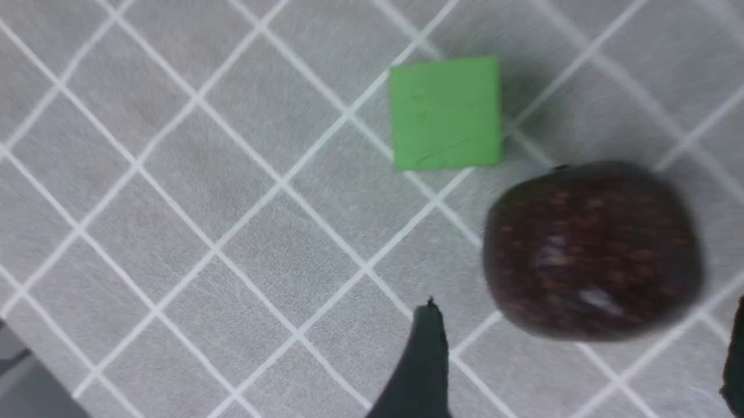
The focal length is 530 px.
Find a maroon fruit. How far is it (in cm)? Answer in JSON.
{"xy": [593, 252], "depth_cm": 14.1}
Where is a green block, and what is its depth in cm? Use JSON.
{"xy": [446, 113], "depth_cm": 16.7}
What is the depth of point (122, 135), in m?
0.22
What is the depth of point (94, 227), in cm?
22.3
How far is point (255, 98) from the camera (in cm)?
21.0
